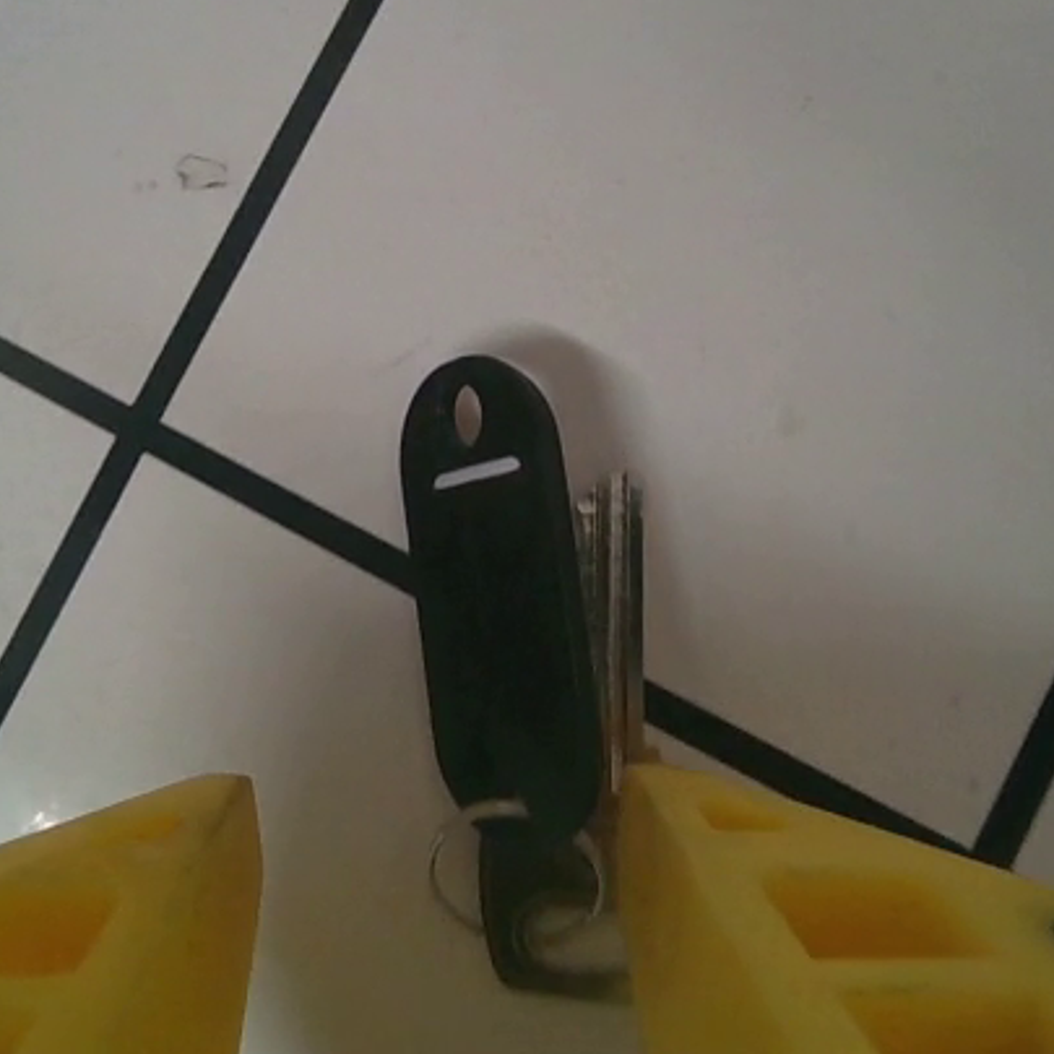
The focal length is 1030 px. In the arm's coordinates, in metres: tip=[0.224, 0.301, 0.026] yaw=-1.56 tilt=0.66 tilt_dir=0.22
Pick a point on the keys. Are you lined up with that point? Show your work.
Keys: at (498, 594)
Going straight down, the gripper lands at: (453, 806)
Gap right in the image ≈ 0.005 m
Gap up in the image ≈ 0.021 m
Image right, in the arm's axes = (cos(yaw), sin(yaw)) = (cos(-1.56), sin(-1.56)) = (0.011, -1.000)
Image up, in the arm's axes = (-sin(yaw), cos(yaw)) = (1.000, 0.011)
Move = gap right * image right + gap up * image up = 0.005 * (0.011, -1.000) + 0.021 * (1.000, 0.011) = (0.021, -0.005) m
Target = tip + move = (0.224, 0.301) + (0.021, -0.005) = (0.245, 0.296) m
Distance to move = sqrt(0.021^2 + (-0.005)^2) = 0.022 m
Lined up (within 0.02 m)? 0.022 >= 0.02, so no
